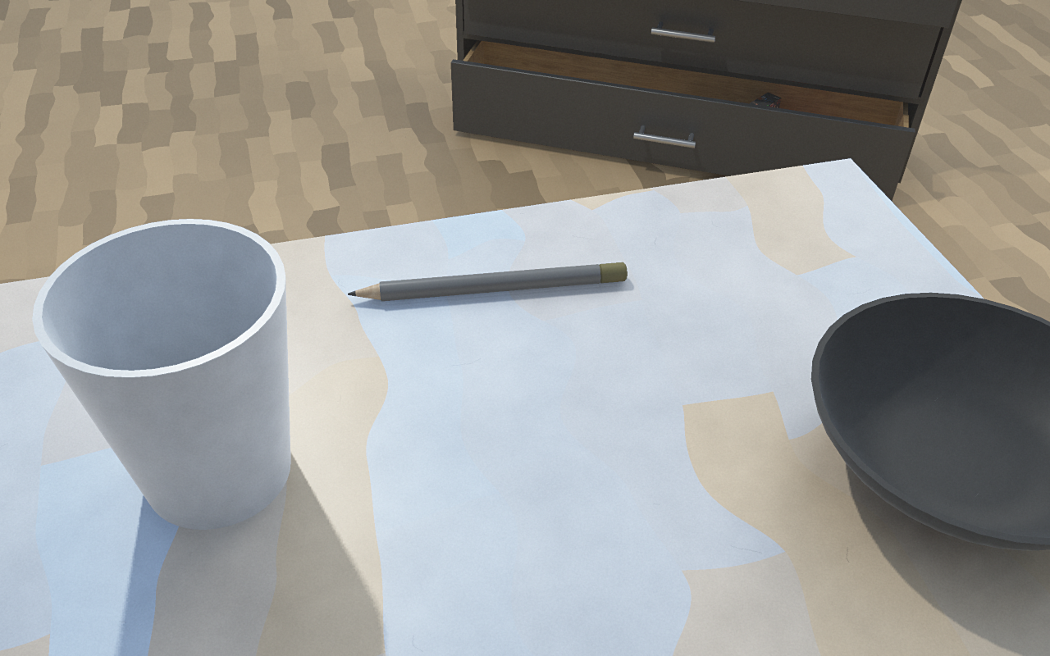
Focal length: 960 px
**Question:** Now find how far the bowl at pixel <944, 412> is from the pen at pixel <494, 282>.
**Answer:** around 217 millimeters

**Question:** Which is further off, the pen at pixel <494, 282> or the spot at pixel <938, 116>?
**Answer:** the spot at pixel <938, 116>

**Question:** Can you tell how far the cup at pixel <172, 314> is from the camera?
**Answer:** around 381 millimeters

